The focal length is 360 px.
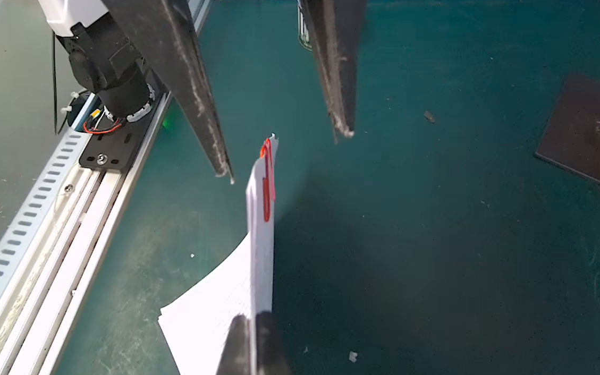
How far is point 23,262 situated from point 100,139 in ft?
0.537

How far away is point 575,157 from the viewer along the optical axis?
0.436m

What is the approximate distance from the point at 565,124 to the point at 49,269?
60.7 centimetres

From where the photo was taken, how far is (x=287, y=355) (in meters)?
0.340

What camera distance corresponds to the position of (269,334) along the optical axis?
8.8 centimetres

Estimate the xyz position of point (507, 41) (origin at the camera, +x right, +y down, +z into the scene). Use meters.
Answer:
(0.290, -0.198, 0.540)

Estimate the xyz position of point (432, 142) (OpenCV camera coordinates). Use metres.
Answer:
(0.154, -0.054, 0.455)

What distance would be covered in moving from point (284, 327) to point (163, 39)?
295mm

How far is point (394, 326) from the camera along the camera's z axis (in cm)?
35.4

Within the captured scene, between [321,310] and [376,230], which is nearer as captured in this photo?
[321,310]

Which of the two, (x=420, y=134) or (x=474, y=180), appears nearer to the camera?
(x=474, y=180)

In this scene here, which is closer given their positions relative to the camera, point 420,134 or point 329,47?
point 329,47

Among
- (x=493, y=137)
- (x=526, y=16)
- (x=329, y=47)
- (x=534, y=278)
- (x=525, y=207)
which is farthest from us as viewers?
(x=526, y=16)

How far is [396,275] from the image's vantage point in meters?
0.376

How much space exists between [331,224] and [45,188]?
363mm

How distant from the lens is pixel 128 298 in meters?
0.361

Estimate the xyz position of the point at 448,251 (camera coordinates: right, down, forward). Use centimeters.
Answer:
(14.0, 5.4, 38.8)

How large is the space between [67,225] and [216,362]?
9.43 inches

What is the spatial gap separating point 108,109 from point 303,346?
13.87 inches

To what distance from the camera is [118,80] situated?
0.402m

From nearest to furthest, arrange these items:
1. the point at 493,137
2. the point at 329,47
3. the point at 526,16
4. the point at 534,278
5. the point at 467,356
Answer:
the point at 329,47 → the point at 467,356 → the point at 534,278 → the point at 493,137 → the point at 526,16

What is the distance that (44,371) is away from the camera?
32.7cm

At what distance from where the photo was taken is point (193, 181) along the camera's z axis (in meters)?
0.431
